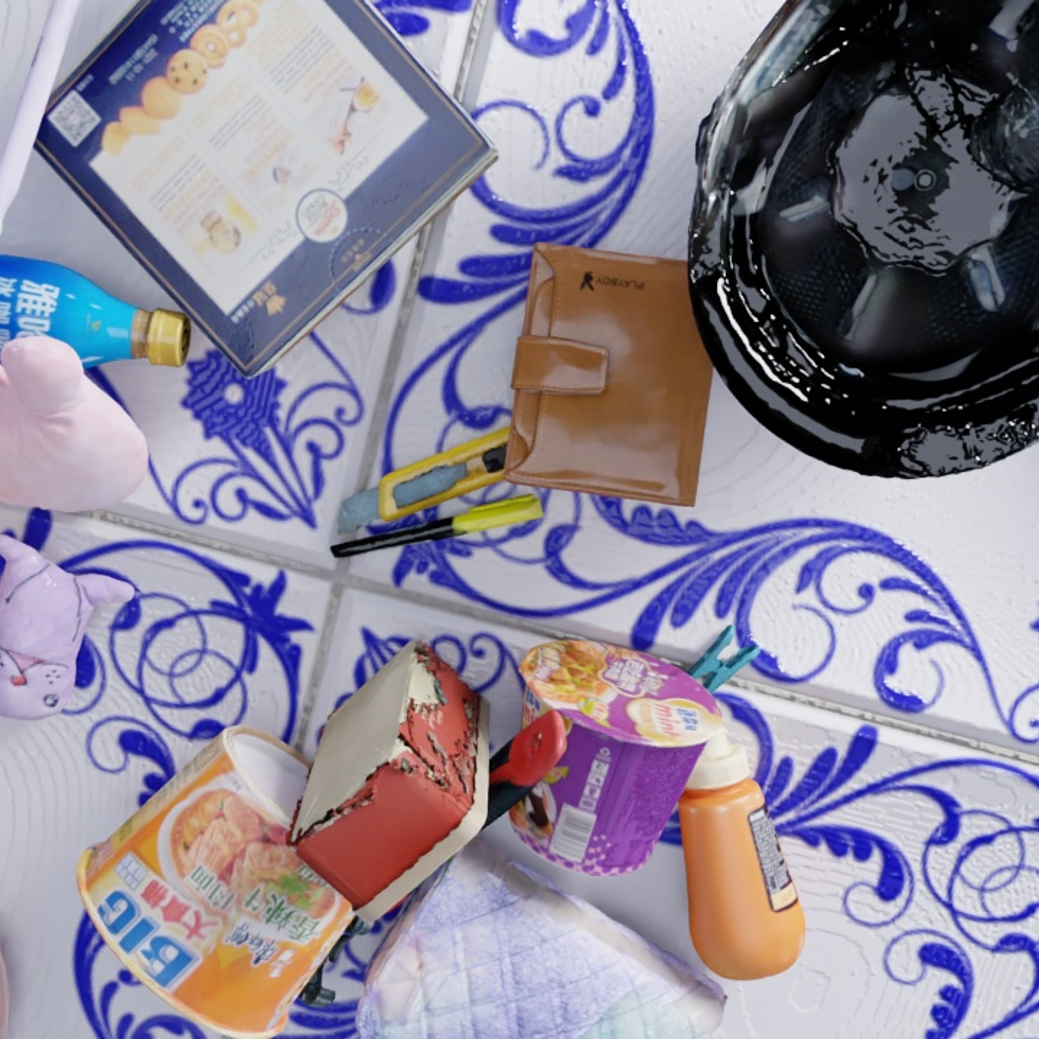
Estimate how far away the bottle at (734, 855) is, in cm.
76.2
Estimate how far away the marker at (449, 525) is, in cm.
75.4
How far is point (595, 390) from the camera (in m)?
0.698
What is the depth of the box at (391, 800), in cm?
70.4
